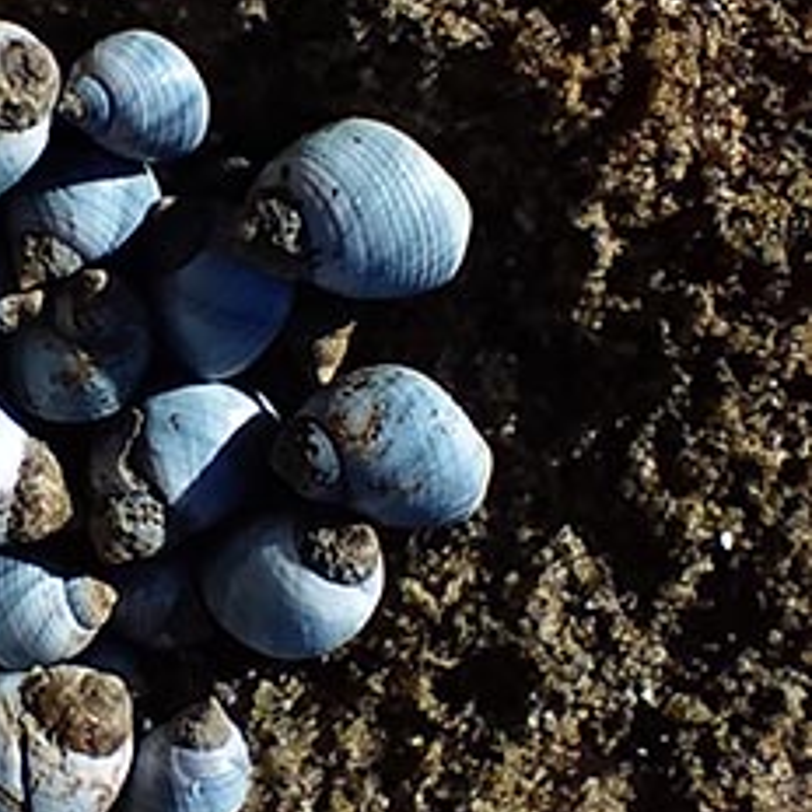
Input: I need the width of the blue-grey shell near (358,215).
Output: 8 millimetres
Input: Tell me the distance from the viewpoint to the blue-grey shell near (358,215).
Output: 127 millimetres
